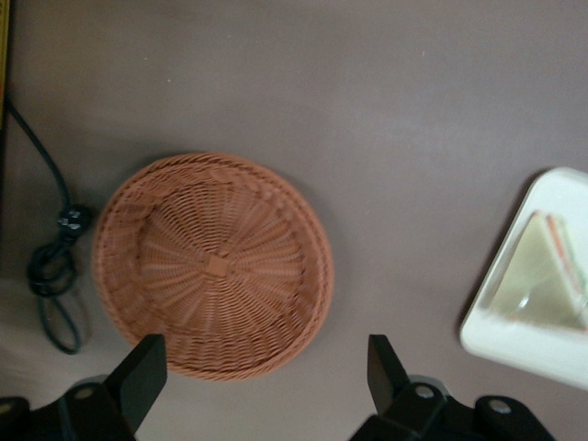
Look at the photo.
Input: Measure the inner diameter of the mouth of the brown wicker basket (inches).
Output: 11 inches
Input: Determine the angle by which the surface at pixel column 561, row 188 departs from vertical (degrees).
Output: 89°
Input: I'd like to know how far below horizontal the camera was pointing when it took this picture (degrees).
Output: 76°
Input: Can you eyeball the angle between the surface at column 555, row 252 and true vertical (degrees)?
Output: 87°
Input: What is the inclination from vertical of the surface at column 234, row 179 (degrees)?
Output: 30°
